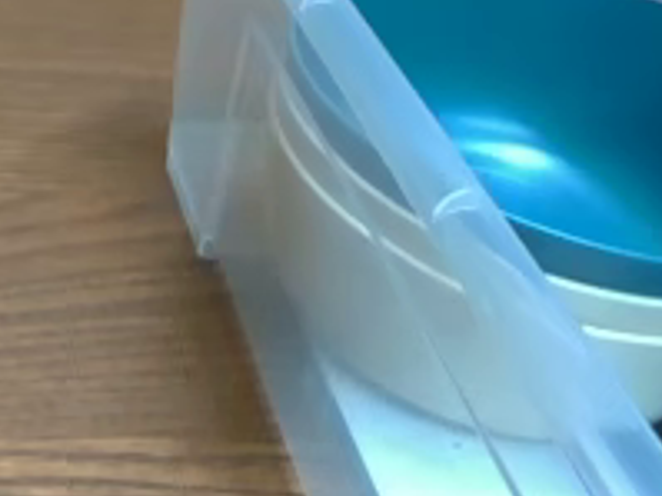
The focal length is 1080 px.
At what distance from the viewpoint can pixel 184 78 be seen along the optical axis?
38.5 centimetres

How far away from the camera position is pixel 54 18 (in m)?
0.498

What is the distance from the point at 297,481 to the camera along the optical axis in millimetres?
319

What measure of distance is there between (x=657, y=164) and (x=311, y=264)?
170 mm

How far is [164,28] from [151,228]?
6.16 inches

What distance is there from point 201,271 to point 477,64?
0.126 m

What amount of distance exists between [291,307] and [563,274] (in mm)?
73

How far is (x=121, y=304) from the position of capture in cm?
35.7

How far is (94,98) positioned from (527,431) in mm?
312

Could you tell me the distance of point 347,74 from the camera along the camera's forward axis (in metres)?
0.240

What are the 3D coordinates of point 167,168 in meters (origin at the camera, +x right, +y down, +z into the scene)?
(-0.065, -0.032, 0.425)

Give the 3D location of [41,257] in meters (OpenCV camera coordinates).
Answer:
(-0.100, 0.004, 0.364)

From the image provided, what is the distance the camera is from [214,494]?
1.007 feet

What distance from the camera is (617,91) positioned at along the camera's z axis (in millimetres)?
415

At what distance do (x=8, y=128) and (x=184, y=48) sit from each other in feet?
0.287

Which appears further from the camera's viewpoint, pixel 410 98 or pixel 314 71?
pixel 314 71

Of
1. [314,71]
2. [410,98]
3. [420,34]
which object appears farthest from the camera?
[420,34]

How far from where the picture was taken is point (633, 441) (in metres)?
0.172

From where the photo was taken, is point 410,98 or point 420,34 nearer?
point 410,98

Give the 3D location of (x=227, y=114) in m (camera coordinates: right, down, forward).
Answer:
(-0.034, -0.042, 0.347)

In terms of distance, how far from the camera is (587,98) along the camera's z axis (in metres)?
0.418

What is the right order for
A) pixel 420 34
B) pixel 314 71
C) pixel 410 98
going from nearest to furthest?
pixel 410 98
pixel 314 71
pixel 420 34
